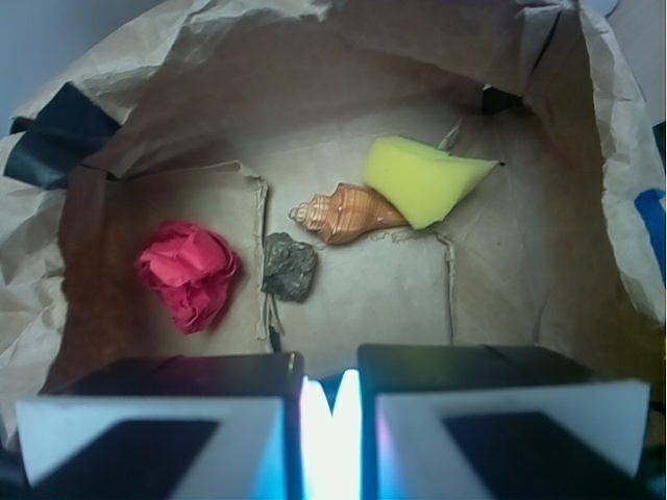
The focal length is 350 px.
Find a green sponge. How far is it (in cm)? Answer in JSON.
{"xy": [421, 180], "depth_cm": 17.1}
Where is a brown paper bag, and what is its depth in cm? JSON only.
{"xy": [93, 74], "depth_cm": 11.7}
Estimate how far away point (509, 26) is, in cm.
11.1
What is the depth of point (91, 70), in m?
0.117
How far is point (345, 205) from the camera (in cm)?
18.4
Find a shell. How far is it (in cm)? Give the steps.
Pixel: (349, 211)
Endpoints: (338, 185), (355, 240)
Span in pixels = sqrt((355 - 338)^2 + (240 - 185)^2) = 58 px
Physical span: about 3.2 cm
Distance = focal length * physical span / span in pixels = 350 * 3.2 / 58 = 19.3 cm
